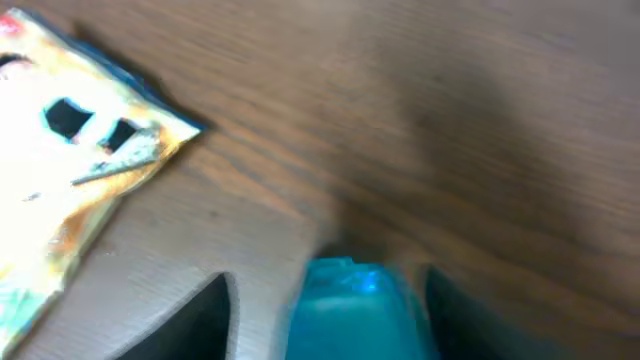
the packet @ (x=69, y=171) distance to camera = 16.9 cm
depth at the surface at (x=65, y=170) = 16.9 cm
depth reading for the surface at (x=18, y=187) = 16.4 cm
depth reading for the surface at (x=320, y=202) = 21.0 cm
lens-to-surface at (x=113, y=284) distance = 19.2 cm
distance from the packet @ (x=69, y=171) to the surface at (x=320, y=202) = 14.0 cm
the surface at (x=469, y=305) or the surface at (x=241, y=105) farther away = The surface at (x=241, y=105)
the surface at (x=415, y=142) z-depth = 22.3 cm
